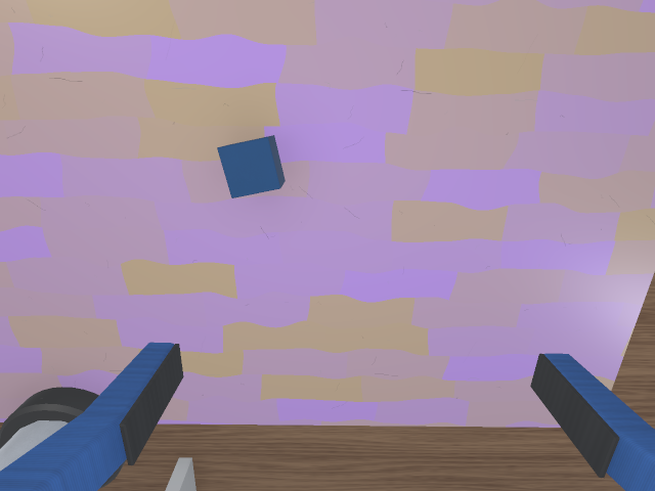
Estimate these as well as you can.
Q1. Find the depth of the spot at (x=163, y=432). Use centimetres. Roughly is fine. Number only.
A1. 126

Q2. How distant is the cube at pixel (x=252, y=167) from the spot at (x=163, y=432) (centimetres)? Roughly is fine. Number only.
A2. 140

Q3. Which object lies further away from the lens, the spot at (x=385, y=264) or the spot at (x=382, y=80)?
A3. spot at (x=385, y=264)

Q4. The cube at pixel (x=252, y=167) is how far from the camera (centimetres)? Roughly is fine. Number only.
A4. 19

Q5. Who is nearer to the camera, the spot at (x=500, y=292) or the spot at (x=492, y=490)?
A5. spot at (x=500, y=292)

